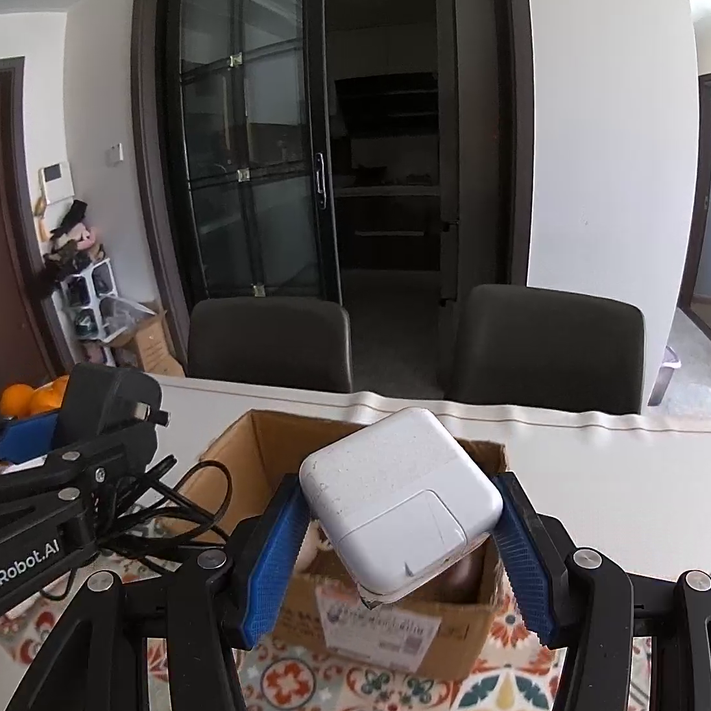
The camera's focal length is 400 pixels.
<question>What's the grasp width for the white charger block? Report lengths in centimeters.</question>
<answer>4.3 cm.</answer>
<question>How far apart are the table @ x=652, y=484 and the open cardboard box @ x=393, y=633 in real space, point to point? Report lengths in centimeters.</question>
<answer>40.5 cm.</answer>
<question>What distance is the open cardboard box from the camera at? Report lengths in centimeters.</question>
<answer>21.8 cm.</answer>
